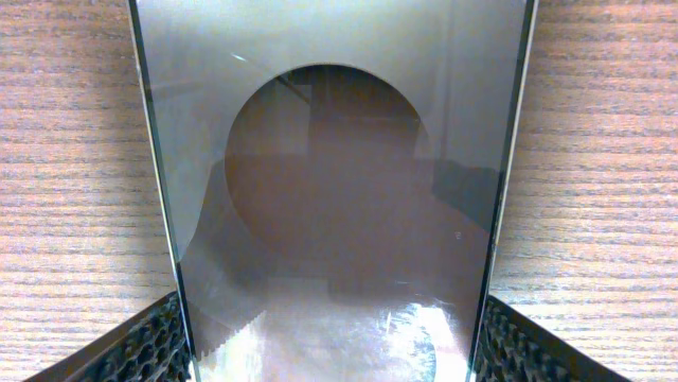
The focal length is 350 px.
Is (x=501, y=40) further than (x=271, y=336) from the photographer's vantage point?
No

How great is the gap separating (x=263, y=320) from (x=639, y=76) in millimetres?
107

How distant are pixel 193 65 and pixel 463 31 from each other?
0.178 feet

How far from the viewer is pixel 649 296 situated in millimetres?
97

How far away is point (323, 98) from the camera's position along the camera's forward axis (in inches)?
2.82

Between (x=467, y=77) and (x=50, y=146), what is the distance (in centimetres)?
9.9

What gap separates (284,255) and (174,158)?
33 mm

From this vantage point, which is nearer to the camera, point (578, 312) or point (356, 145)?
point (356, 145)

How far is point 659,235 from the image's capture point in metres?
0.090

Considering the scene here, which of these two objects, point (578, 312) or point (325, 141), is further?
point (578, 312)

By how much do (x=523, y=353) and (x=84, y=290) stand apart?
11.4 cm

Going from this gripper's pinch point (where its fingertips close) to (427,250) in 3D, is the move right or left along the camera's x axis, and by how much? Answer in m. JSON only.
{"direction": "right", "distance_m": 0.022}

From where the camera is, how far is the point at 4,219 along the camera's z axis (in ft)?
0.295

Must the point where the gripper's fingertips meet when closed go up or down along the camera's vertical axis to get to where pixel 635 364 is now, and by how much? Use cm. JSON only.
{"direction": "down", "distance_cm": 1.9}

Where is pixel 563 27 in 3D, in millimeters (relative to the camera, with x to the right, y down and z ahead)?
(48, -36, 74)

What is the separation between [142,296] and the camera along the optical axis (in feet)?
0.320

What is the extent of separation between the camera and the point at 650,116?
0.264 ft

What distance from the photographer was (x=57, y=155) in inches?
3.32

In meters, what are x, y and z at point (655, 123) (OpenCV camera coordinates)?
(0.074, -0.016, 0.081)

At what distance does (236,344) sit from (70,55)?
0.080m

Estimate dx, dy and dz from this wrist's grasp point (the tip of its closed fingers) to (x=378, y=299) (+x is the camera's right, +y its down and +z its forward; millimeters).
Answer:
(10, -6, -9)

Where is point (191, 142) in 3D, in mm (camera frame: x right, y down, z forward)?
(-33, -11, 74)

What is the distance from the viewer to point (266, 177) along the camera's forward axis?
7.7 centimetres

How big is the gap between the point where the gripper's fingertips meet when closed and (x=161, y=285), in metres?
0.050

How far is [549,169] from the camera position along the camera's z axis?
85 mm
